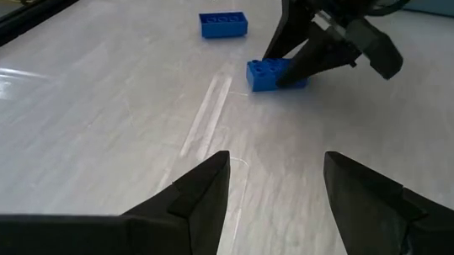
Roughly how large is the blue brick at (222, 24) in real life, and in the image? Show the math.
Real size ≈ 6.3 cm
Edges: (201, 26), (246, 23)
Size in pixels = √((246 − 201)² + (26 − 23)²) = 45 px
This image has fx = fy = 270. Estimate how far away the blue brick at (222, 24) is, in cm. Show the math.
Distance = focal length × real size / size in pixels = 270 × 6.3 / 45 = 37.8 cm
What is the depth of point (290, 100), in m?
0.30
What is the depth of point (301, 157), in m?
0.25
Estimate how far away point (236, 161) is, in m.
0.24
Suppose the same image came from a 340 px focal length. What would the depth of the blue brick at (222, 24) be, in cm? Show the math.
Distance = focal length × real size / size in pixels = 340 × 6.3 / 45 = 47.6 cm
